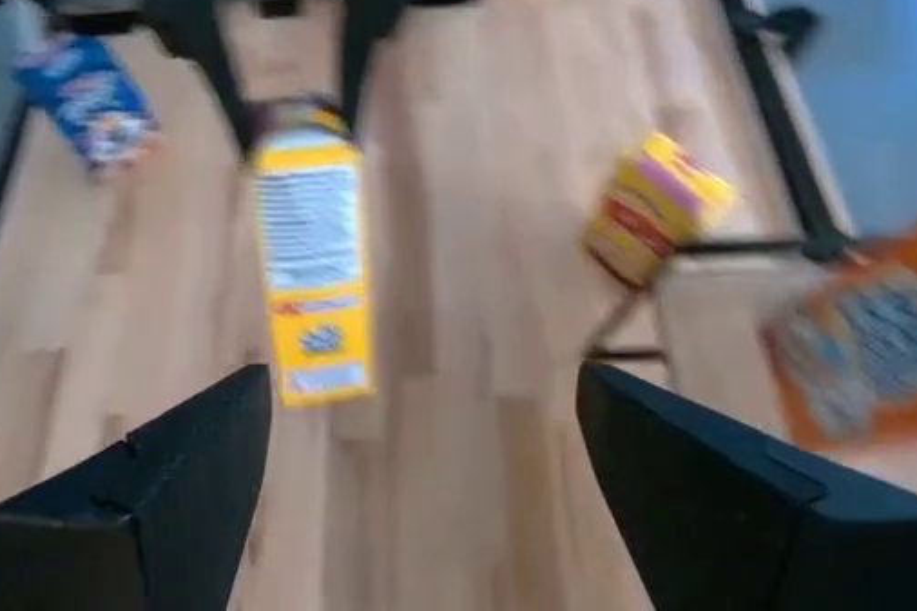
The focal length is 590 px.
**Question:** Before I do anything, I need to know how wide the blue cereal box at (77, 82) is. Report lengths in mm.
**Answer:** 72

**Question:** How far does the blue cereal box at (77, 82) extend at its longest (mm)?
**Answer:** 124

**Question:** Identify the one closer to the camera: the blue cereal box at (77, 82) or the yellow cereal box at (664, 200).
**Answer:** yellow cereal box

